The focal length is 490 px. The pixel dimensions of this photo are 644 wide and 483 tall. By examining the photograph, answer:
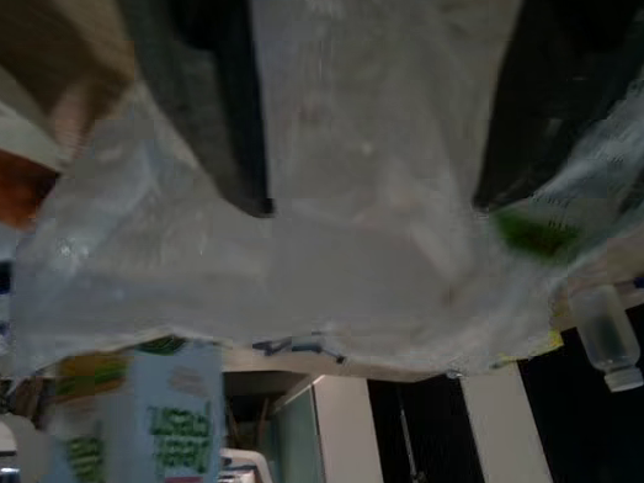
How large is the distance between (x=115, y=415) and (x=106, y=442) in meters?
0.01

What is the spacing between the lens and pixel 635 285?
0.60 metres

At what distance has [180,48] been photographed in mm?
65

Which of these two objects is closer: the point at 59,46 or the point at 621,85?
the point at 621,85

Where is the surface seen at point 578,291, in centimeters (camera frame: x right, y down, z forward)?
(31.9, 6.2, 59.8)

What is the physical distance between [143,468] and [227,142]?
243 millimetres

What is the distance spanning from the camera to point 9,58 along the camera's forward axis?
188 mm

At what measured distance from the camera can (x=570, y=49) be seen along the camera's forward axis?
0.226 feet

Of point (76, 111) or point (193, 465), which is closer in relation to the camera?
point (76, 111)

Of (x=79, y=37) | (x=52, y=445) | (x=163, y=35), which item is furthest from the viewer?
(x=52, y=445)

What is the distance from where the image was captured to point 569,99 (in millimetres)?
74

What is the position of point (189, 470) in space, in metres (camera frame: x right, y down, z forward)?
(-0.080, 0.138, 0.289)

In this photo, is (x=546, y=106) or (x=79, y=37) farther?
(x=79, y=37)

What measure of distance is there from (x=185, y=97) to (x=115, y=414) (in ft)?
0.78

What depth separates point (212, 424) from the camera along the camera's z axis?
31.2 cm

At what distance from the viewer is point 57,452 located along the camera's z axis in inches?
10.46

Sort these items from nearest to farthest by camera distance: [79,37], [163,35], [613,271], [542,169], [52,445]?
[163,35], [542,169], [79,37], [52,445], [613,271]

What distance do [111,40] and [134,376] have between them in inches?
6.98

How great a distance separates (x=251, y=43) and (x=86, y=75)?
144 millimetres

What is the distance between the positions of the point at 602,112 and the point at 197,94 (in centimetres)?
6.1

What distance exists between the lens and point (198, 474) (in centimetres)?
29.2

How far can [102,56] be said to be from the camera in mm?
191

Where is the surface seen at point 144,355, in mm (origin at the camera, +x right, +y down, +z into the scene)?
(-104, 67, 284)
